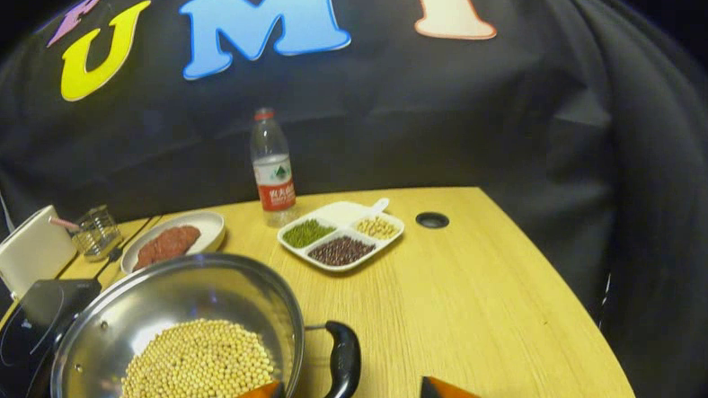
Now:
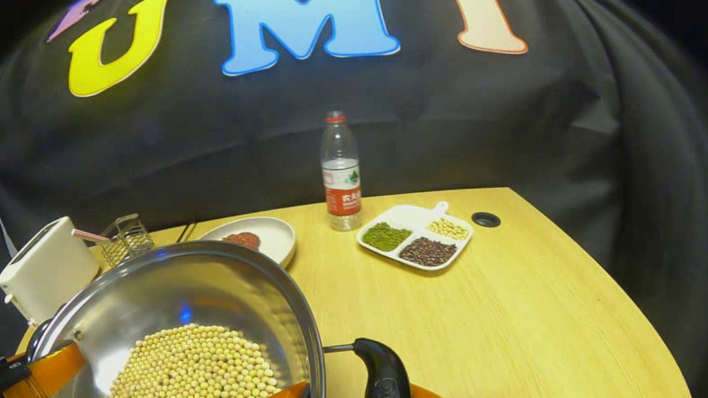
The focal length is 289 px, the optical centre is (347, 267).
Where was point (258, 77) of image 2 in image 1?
[215, 79]
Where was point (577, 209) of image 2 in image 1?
[561, 214]
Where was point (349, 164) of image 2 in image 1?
[277, 160]
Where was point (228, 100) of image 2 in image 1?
[189, 101]
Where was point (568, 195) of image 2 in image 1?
[550, 197]
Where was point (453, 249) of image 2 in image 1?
[370, 249]
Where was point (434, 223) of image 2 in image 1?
[365, 221]
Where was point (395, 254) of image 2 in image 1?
[305, 252]
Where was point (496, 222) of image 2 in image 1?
[443, 223]
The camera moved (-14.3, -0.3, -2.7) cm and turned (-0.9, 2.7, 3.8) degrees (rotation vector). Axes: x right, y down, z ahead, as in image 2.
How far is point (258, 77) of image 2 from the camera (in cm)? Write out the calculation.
Same point in image 1: (215, 79)
Lens distortion: too large to triangulate
Estimated depth ~ 42.1 cm
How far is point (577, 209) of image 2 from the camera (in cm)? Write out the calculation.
Same point in image 1: (561, 214)
Lens distortion: too large to triangulate
Estimated depth ~ 53.2 cm
